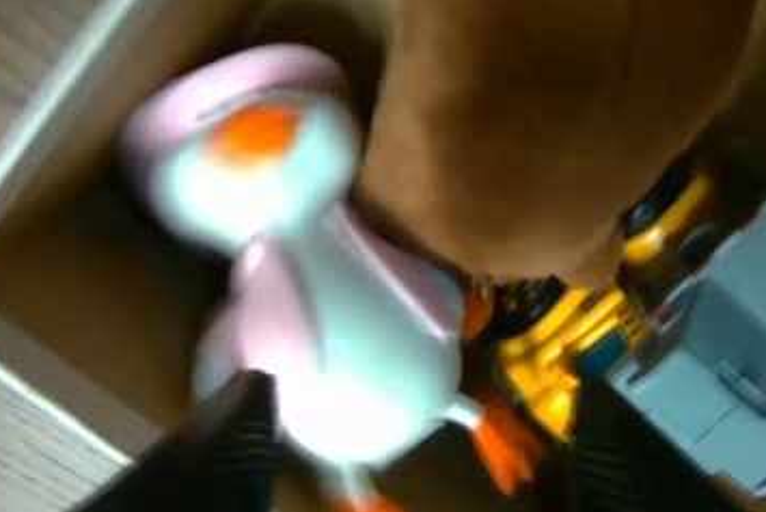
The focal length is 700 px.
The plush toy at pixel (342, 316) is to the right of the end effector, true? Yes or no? no
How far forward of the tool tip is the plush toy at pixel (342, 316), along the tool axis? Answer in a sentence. The gripper's remaining advance to be level with the plush toy at pixel (342, 316) is 5.8 centimeters.
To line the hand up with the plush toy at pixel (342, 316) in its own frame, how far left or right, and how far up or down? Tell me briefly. Shift 1.7 centimeters left and 2.4 centimeters down.
